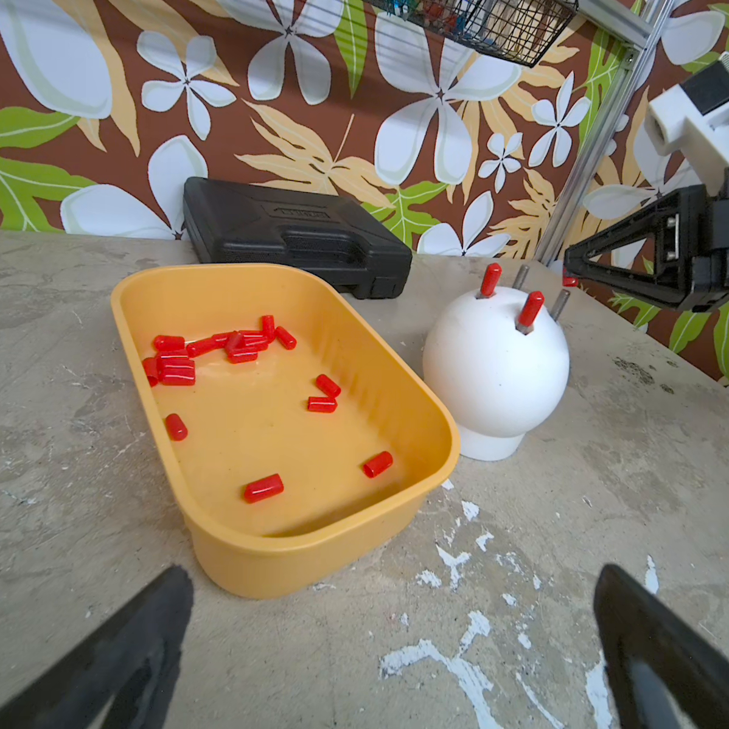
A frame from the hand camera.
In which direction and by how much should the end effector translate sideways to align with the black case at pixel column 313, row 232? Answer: 9.4 cm to the left, more or less.
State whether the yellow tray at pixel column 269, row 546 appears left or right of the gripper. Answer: I'd say left.
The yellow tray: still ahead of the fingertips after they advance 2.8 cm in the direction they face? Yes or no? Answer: yes
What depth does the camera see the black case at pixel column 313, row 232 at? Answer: Approximately 46.5 cm.
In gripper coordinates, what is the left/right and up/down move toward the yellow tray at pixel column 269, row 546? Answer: Move the gripper 5.2 cm to the left and 5.2 cm down.
